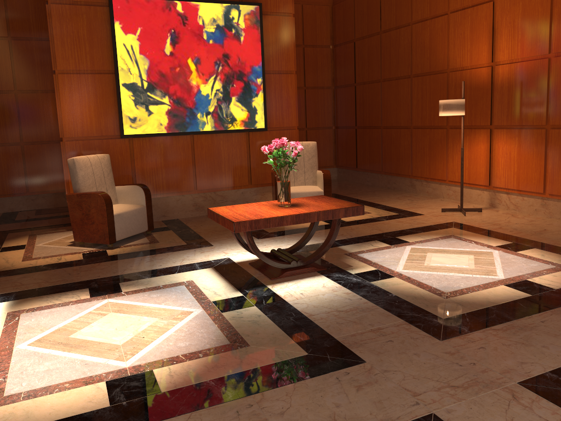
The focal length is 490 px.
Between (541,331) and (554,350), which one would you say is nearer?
(554,350)

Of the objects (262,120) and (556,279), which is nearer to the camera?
(556,279)

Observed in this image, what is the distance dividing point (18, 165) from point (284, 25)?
4.68 metres

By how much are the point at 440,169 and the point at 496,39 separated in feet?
6.50

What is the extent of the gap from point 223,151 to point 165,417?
4856 mm

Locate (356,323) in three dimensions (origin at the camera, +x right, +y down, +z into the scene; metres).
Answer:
(0.48, 0.83, 3.04)

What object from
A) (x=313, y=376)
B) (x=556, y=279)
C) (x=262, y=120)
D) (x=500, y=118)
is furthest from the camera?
(x=262, y=120)

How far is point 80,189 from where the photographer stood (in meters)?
5.35

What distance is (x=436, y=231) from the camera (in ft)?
17.5

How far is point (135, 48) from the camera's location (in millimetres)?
6045

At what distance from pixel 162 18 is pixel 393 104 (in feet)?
13.1

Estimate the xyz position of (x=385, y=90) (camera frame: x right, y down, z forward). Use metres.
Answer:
(1.79, -1.71, 8.30)

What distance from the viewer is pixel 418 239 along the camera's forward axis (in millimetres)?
4994

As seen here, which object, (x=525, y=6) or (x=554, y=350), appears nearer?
(x=554, y=350)

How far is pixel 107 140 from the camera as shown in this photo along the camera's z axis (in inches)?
240

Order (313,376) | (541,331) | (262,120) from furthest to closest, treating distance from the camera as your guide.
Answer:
(262,120) > (541,331) > (313,376)

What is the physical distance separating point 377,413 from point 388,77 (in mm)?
6880

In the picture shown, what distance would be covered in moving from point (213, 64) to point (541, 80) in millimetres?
4028

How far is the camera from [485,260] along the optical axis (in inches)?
166

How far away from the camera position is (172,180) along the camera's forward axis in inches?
256

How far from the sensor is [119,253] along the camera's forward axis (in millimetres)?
4939

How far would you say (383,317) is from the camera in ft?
10.2

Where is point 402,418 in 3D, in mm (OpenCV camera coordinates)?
(520, 970, 2072)
